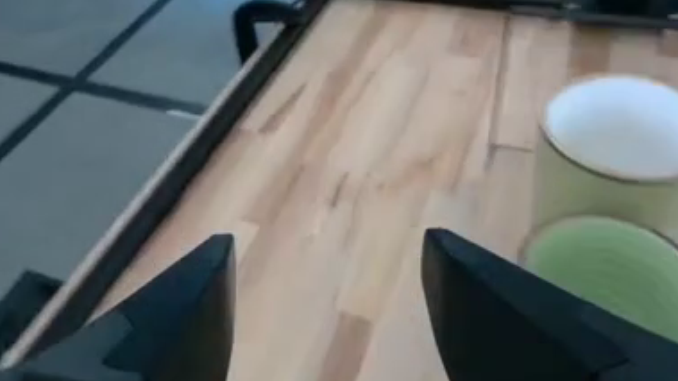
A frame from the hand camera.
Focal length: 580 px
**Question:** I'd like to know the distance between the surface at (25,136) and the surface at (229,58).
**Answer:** 31.1 in

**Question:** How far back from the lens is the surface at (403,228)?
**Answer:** 21.0 in

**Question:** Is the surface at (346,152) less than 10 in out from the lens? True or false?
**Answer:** False

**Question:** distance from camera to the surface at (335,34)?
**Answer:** 29.7 in

